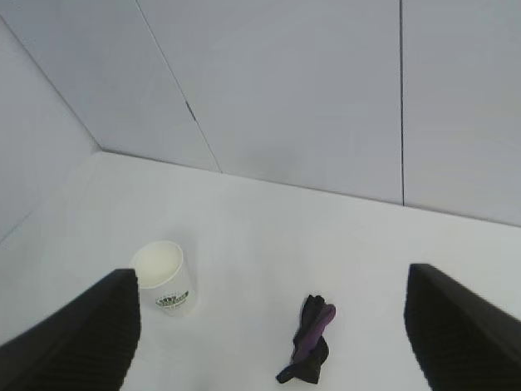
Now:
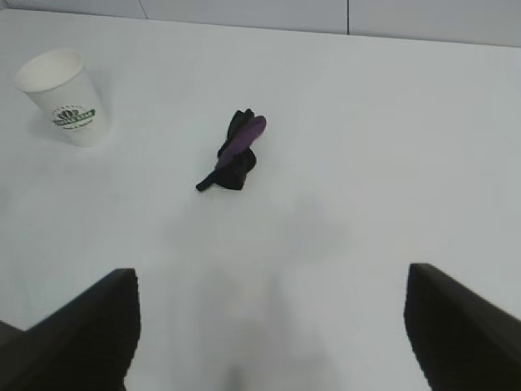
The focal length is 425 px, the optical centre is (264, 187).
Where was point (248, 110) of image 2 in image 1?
[319, 296]
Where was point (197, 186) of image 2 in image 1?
[277, 377]
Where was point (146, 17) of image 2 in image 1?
[221, 170]
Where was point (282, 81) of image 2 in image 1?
[345, 254]
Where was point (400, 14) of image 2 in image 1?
[452, 196]
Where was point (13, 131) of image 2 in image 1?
hidden
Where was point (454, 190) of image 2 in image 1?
out of view
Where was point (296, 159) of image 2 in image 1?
[364, 349]
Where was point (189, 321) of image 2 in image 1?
out of view
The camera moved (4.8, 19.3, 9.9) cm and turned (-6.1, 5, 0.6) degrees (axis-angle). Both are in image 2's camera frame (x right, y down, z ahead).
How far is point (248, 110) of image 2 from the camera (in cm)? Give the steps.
In image 1: (319, 296)
Lens distortion: small
Corrected for the turn = (319, 296) rotated by (6.1, -5, -0.6) degrees = (282, 248)
Parallax in y = 248 − 110 = 138 px
Pixels from centre = 248 − 187 = 61 px
Depth = (focal length × move down − pixels from centre × move ahead) / parallax = (425 × 19.3 − 61 × 9.9) / 138 = (8202.5 − 603.9) / 138 = 7598.6 / 138 = 55.1 cm
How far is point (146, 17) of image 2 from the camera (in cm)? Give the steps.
In image 1: (221, 170)
Lens distortion: small
Corrected for the turn = (221, 170) rotated by (6.1, -5, -0.6) degrees = (182, 124)
Parallax in y = 124 − 17 = 107 px
Pixels from centre = 124 − 187 = -63 px
Depth = (focal length × move down − pixels from centre × move ahead) / parallax = (425 × 19.3 − (-63) × 9.9) / 107 = (8202.5 − (-623.7)) / 107 = 8826.2 / 107 = 82.5 cm
